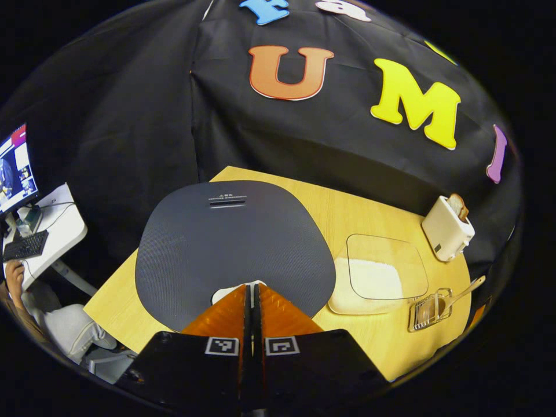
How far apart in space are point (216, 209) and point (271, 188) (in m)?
0.089

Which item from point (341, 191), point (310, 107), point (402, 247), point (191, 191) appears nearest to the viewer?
point (191, 191)

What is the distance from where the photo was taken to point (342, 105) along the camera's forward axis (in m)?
0.474

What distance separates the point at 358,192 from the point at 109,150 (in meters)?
1.011

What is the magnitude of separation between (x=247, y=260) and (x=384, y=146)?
56.7 cm

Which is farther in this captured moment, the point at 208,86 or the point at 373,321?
the point at 208,86

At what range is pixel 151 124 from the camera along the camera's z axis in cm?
55.0

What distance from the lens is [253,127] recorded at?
1.984 ft

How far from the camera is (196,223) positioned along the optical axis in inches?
7.49

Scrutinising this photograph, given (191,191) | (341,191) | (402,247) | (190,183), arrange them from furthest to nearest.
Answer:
(190,183) > (341,191) > (402,247) > (191,191)

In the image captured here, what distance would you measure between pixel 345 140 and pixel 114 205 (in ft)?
3.315

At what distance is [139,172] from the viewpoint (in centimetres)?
63.0

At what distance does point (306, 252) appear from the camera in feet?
0.591

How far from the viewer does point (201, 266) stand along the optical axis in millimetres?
148

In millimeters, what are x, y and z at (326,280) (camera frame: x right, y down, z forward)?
(47, 75, 157)

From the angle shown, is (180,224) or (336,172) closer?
(180,224)

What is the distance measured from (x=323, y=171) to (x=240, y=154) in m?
0.332

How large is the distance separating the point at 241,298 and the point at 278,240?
86mm

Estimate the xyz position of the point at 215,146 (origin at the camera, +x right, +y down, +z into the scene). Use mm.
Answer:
(-254, -298, 698)

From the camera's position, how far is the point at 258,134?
0.616 metres

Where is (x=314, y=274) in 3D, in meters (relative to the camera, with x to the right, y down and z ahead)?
(0.036, 0.070, 0.160)

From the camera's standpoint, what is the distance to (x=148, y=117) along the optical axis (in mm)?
524
